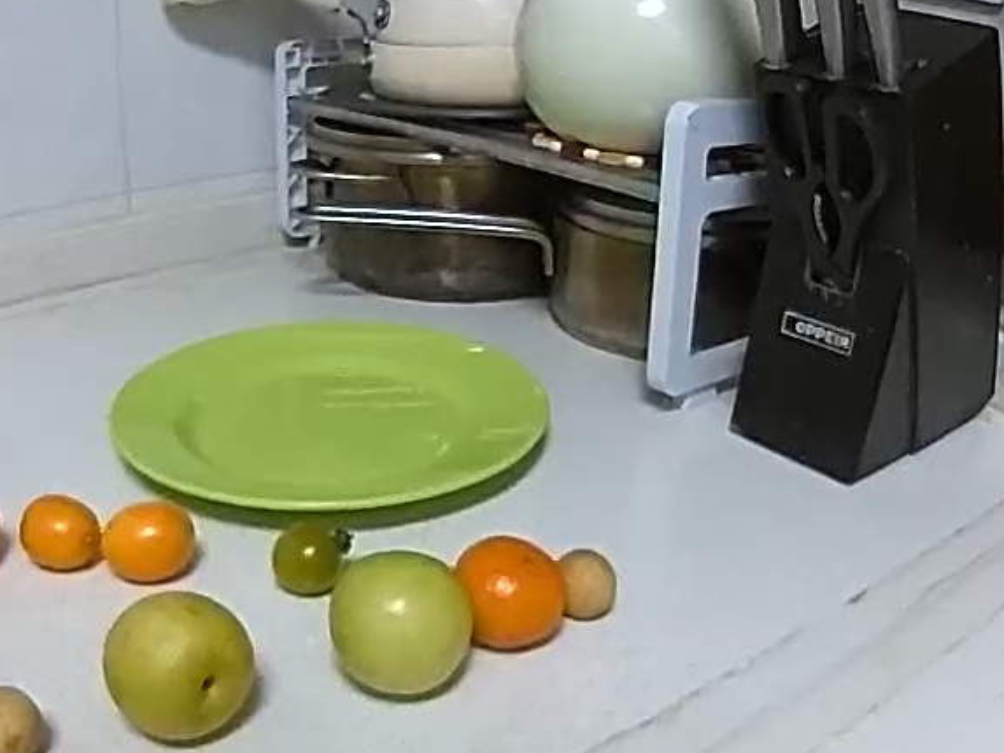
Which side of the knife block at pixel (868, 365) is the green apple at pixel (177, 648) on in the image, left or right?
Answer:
left
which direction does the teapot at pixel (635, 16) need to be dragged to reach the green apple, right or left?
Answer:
left
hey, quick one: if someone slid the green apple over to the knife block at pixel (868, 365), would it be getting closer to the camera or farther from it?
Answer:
farther
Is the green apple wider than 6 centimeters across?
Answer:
No.
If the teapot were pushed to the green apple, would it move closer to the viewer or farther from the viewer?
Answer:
closer
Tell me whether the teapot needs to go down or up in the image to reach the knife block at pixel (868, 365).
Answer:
down
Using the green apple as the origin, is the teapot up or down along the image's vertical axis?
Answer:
up
